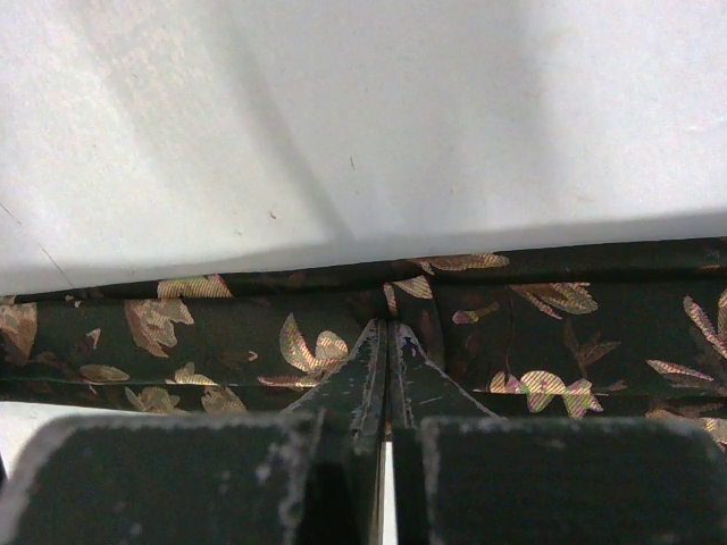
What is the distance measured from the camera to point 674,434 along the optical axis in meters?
0.03

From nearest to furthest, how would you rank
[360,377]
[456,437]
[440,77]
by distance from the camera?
[456,437] → [360,377] → [440,77]

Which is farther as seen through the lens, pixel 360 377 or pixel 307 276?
pixel 307 276

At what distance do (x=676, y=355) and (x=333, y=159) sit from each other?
10.4 cm

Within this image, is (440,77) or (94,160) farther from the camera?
(94,160)

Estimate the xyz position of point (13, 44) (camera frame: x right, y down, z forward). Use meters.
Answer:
(-0.103, -0.067, 0.148)

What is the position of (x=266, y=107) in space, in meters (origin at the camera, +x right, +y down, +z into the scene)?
(-0.026, -0.045, 0.135)

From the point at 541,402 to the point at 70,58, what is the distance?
0.559 ft

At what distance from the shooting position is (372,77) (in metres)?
0.12

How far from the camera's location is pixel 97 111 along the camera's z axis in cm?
15.0

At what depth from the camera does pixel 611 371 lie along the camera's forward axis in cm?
12.7

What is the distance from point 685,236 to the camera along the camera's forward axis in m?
0.12

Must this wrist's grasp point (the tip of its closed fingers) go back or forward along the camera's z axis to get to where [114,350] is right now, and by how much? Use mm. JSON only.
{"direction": "forward", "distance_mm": 26}

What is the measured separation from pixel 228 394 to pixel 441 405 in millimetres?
112

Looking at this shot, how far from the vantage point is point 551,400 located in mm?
140

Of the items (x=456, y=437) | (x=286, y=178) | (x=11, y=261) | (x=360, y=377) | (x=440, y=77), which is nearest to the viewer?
(x=456, y=437)

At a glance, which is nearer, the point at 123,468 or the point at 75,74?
the point at 123,468

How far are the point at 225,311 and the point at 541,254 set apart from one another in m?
0.10

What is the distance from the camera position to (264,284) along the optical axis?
0.15 metres

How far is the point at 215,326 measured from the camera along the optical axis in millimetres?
160

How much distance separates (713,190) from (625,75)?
0.04 metres

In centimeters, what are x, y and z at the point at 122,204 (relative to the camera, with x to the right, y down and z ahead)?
(-7.8, -2.2, 16.3)

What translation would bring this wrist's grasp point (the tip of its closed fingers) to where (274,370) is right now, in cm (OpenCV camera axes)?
(-3.6, 1.3, 1.0)

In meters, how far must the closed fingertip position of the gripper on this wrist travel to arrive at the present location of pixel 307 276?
0.03

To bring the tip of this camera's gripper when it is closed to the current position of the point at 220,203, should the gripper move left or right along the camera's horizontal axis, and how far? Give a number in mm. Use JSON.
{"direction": "left", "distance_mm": 51}

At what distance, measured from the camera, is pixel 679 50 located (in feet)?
0.34

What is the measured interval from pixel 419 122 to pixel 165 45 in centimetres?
7.3
